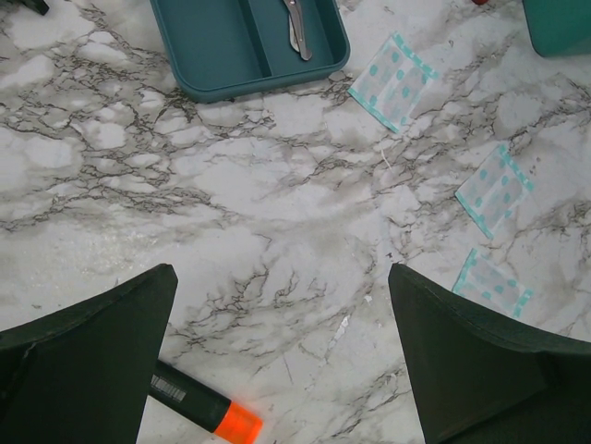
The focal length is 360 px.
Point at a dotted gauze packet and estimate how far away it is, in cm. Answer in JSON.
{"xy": [391, 85], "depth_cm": 36.5}
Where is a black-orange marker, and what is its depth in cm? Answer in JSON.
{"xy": [206, 407], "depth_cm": 27.8}
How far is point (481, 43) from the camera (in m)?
0.40
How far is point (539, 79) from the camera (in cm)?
42.6
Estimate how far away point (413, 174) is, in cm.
36.5
